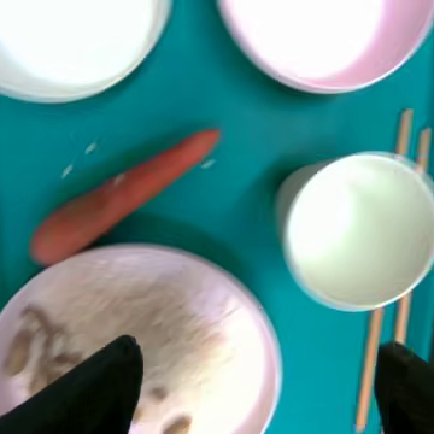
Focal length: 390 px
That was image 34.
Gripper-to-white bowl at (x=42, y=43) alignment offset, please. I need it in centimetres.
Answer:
Left by 12.4 cm and up by 6.4 cm.
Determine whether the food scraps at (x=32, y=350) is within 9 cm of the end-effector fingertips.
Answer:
Nope.
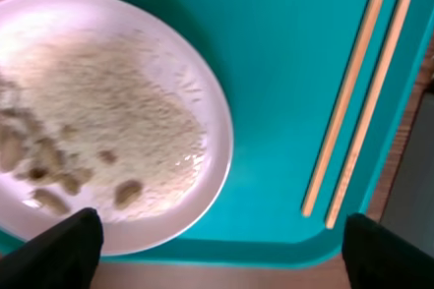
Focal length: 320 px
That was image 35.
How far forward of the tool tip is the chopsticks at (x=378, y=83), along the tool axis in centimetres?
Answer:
13.2 cm.
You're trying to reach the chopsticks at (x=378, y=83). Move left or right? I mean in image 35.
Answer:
Right.
